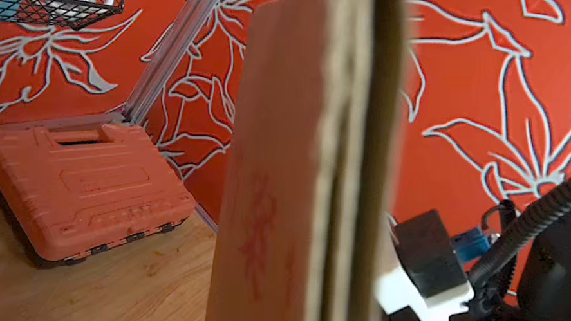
Question: Does the orange tool case at pixel (89, 189) have a width larger than 10 centimeters?
(A) Yes
(B) No
Answer: A

